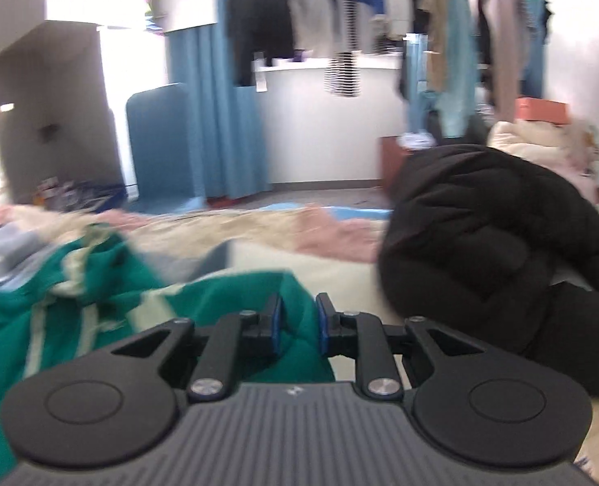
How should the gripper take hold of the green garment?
It should gently pinch a raised fold of the fabric and lift slowly to avoid snagging it.
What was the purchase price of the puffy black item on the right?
The photo cannot tell the price.
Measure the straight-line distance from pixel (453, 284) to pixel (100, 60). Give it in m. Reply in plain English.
~1.60 m
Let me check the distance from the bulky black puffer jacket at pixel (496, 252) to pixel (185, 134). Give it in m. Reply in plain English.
1.27 m or so.
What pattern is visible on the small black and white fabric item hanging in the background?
Horizontal stripes.
